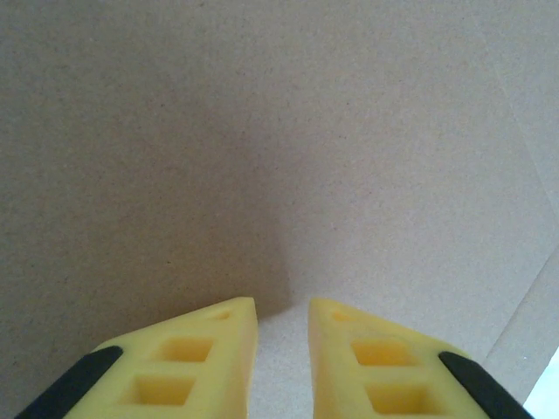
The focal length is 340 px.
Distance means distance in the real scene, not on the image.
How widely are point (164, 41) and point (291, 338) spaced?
0.273 ft

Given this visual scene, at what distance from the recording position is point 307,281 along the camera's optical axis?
0.326 feet

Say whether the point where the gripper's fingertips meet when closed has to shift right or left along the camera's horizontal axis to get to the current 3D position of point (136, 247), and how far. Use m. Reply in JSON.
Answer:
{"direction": "left", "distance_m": 0.032}

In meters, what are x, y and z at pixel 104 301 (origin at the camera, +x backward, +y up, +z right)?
(-0.074, -0.020, -0.038)

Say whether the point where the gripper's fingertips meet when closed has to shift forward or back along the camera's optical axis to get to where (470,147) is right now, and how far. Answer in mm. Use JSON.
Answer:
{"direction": "forward", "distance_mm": 26}

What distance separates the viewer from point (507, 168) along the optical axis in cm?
13.5

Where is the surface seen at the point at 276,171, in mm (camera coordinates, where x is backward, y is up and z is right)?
(-87, 9, 0)

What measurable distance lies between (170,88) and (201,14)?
0.016 m

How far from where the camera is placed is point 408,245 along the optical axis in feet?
0.383

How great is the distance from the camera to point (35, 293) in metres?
0.067

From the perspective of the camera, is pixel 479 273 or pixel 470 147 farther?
pixel 479 273

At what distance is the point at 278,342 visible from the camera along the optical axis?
0.099 metres

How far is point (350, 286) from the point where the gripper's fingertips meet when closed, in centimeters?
2.6

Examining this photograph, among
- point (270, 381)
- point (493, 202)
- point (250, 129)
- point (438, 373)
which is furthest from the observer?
point (493, 202)

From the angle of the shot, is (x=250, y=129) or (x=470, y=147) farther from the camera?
(x=470, y=147)

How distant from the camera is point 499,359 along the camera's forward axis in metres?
0.173

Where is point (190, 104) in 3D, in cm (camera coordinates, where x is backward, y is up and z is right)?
(-7.3, 2.2, -1.9)

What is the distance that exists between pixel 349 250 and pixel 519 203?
9.3 centimetres

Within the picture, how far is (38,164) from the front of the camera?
63 mm

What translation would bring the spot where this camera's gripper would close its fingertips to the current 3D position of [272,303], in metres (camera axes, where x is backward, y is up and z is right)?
(0.000, 0.003, -0.003)

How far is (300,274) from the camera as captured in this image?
0.098 metres

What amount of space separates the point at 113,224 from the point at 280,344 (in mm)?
58

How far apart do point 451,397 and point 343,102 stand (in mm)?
70

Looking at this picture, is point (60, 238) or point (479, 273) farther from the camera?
point (479, 273)

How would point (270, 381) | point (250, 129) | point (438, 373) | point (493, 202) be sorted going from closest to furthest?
point (438, 373) → point (250, 129) → point (270, 381) → point (493, 202)

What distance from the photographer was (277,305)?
96 millimetres

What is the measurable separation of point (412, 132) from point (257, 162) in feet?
0.175
